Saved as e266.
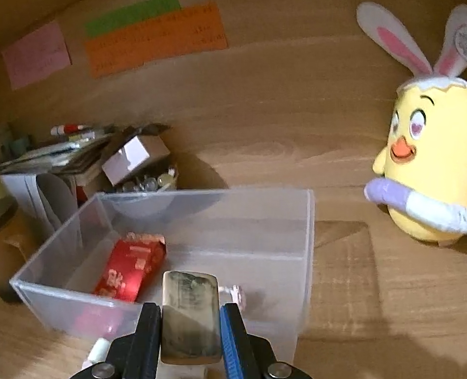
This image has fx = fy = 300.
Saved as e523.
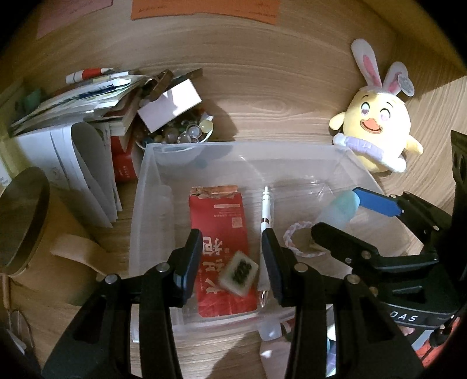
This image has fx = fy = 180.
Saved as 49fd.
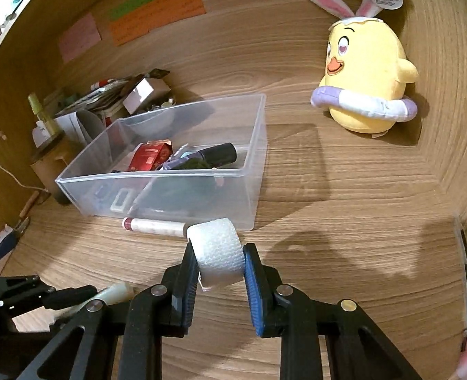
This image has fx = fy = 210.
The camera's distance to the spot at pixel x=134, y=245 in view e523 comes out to 9.3 centimeters.
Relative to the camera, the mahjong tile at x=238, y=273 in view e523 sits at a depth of 13.7 centimeters.
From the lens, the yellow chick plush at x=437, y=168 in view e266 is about 23.8 centimeters away.
